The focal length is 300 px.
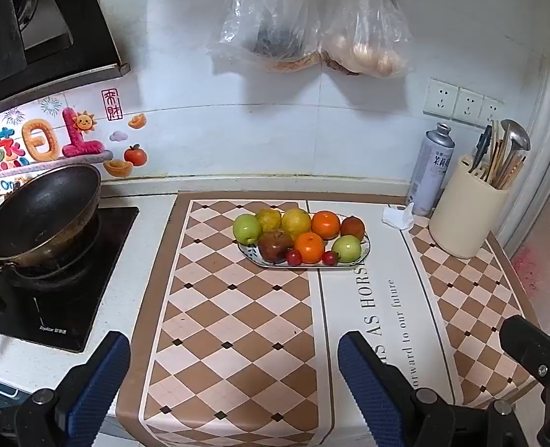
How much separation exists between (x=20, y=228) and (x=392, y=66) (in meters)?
0.855

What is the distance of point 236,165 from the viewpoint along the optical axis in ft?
2.371

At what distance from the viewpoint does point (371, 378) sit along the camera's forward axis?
0.086m

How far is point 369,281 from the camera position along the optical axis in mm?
560

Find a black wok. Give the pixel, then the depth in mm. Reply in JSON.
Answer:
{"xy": [44, 219], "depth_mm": 548}

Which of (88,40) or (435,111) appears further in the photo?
(435,111)

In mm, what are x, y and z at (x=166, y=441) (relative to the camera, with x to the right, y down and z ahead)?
(-178, 380, 396)

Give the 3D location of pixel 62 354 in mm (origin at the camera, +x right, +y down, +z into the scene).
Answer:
(-367, 227, 390)

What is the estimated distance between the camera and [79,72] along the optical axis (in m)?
0.439

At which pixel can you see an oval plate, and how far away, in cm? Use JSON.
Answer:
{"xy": [248, 256], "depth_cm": 55.7}

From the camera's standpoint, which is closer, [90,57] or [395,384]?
[395,384]

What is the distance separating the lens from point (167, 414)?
1.140 feet

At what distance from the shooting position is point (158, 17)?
1.512 feet

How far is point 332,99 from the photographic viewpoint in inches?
24.30

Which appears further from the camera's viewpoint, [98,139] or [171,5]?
[98,139]

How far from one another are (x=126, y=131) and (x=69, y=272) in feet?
1.161

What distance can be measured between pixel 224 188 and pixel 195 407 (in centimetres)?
52.4

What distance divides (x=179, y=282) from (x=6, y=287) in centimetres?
43.9

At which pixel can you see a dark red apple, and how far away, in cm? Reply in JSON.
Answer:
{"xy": [275, 246], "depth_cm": 54.1}

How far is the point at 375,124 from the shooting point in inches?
25.88
